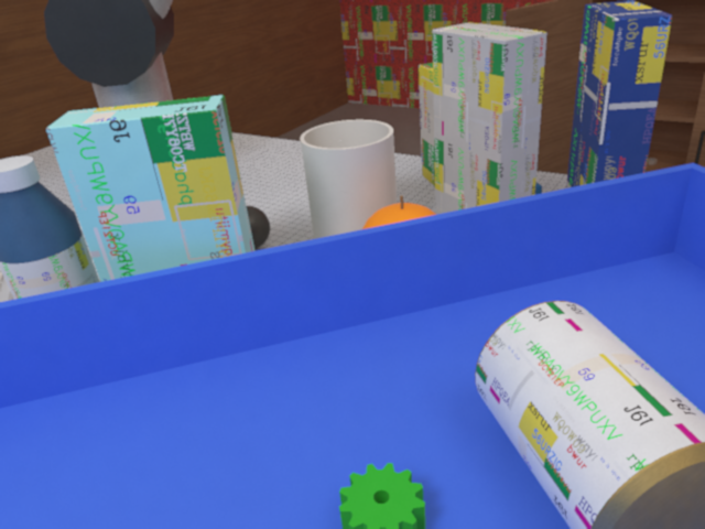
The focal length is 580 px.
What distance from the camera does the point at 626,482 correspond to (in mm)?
214

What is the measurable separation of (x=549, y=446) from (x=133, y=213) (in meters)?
0.28

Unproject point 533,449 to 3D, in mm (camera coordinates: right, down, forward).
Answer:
(81, 82, 259)

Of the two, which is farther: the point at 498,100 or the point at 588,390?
the point at 498,100

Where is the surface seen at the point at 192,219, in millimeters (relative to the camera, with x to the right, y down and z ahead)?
(-103, -29, 373)

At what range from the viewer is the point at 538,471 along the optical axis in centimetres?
25.9

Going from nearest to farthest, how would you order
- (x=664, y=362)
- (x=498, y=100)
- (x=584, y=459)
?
(x=584, y=459) → (x=664, y=362) → (x=498, y=100)

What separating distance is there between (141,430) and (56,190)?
0.49 metres

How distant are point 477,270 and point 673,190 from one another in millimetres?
163

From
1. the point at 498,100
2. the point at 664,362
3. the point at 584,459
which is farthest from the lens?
the point at 498,100

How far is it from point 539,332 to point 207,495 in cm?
18.9

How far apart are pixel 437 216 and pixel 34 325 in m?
0.27

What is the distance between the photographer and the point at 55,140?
34.2 centimetres

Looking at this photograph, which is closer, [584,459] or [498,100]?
[584,459]

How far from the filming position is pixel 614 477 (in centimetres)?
21.8

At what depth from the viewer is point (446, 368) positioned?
373 millimetres

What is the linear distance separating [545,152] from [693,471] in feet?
5.85

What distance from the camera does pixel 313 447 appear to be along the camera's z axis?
32.6 cm

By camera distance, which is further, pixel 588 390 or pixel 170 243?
pixel 170 243

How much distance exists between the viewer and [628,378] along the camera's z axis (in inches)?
9.72

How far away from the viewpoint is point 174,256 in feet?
1.26

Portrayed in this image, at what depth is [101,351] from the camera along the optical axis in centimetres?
37.8

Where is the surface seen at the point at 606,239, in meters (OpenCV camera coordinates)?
(0.195, -0.019, 0.446)
